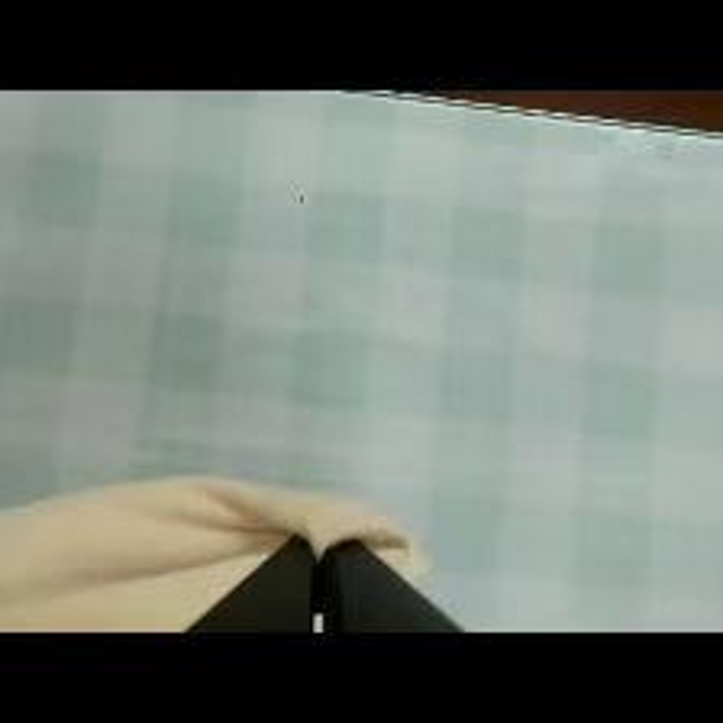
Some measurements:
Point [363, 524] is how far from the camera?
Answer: Roughly 0.39 metres from the viewpoint.
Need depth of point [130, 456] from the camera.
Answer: Looks like 0.39 metres.
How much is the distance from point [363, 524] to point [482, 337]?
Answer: My estimate is 0.12 metres.
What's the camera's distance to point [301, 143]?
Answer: The depth is 0.42 metres.
